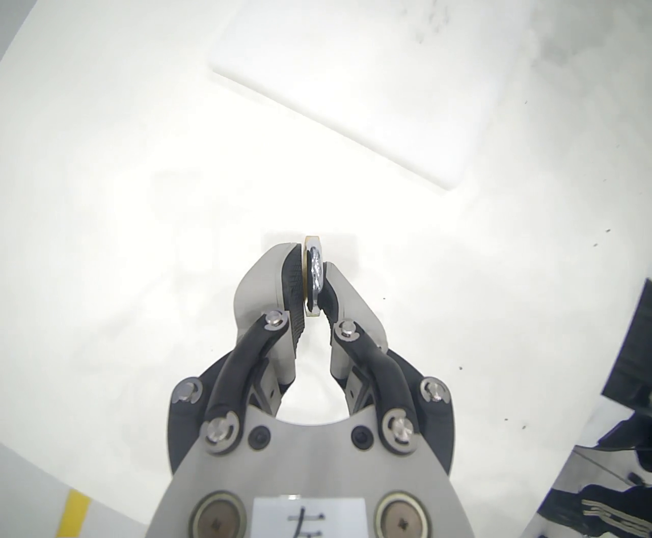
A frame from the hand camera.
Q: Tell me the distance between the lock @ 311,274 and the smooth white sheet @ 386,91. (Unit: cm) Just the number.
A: 16.1
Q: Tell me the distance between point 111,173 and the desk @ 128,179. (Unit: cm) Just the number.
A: 1.3
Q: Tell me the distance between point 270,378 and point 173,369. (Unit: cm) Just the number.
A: 13.8
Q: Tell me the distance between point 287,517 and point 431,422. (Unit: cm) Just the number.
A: 4.2
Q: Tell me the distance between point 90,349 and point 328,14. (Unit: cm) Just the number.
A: 30.3
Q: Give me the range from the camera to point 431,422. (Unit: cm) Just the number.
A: 6.1
